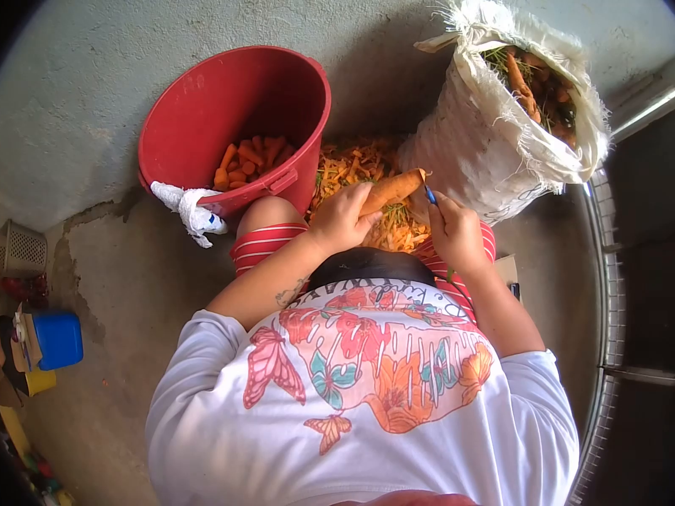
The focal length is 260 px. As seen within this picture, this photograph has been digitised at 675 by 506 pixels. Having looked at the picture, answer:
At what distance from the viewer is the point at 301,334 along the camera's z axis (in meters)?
0.26

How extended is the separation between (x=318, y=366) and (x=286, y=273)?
6.91 inches

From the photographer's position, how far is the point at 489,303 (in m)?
0.33

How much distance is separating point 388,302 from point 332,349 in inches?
4.63

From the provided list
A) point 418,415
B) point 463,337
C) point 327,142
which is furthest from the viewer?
point 327,142

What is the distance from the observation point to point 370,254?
0.42 m

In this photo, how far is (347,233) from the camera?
1.283 ft

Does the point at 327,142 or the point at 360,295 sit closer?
the point at 360,295

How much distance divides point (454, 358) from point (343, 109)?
89.8cm

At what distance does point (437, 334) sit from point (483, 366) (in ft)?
0.21

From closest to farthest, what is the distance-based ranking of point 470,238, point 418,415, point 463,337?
point 418,415, point 463,337, point 470,238

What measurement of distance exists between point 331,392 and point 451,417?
0.372ft

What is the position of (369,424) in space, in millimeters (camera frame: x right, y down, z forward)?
(26, 152, 193)

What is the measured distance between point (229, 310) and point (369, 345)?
0.22m

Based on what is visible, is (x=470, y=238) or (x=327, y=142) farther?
(x=327, y=142)

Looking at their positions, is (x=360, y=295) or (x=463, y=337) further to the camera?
(x=360, y=295)

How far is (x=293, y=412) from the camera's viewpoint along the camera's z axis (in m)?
0.20

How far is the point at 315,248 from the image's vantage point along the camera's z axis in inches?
15.64

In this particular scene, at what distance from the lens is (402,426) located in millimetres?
186

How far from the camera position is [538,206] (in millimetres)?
1021

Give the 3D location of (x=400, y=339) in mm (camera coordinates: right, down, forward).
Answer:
(64, 89, 252)

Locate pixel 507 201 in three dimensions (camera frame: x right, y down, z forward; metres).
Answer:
(0.456, -0.142, 0.579)

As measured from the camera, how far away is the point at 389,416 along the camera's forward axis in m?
0.20
